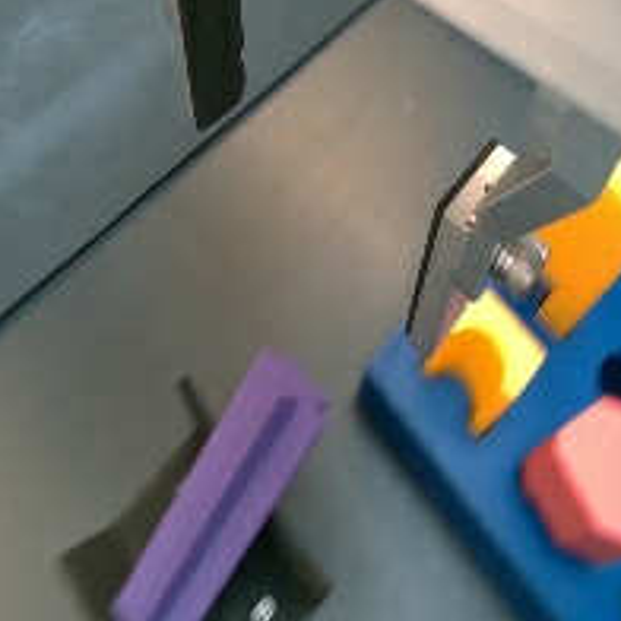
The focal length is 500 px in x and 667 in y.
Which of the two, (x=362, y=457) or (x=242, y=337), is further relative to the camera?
(x=242, y=337)

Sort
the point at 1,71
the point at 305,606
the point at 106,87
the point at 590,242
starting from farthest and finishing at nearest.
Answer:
the point at 106,87
the point at 1,71
the point at 305,606
the point at 590,242

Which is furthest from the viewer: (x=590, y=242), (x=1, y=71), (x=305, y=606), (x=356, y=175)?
(x=356, y=175)

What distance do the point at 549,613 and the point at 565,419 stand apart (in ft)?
0.284

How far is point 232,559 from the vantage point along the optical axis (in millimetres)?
254

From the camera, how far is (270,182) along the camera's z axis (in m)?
0.426

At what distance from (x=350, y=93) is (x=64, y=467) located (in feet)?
1.114

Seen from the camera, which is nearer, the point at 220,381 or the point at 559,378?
the point at 559,378

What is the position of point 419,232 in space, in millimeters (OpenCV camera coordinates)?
(91, -49, 417)

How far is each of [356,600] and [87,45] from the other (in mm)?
361

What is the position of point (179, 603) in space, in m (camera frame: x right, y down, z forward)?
(-0.071, 0.119, 0.267)

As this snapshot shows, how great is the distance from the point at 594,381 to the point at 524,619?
121mm

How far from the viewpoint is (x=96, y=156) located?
0.384m

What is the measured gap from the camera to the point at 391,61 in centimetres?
48.1

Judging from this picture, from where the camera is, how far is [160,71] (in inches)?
15.85

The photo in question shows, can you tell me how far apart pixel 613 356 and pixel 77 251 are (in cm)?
39.7

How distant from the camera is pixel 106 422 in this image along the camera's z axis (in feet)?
1.141

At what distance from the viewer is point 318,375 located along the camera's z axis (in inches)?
14.55

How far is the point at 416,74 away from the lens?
478 mm

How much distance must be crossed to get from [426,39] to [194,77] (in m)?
0.406

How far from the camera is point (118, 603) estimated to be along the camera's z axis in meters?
0.281

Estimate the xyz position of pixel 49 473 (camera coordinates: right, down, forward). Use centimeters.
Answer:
(-18.1, 8.5, 33.4)

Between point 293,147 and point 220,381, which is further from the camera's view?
point 293,147
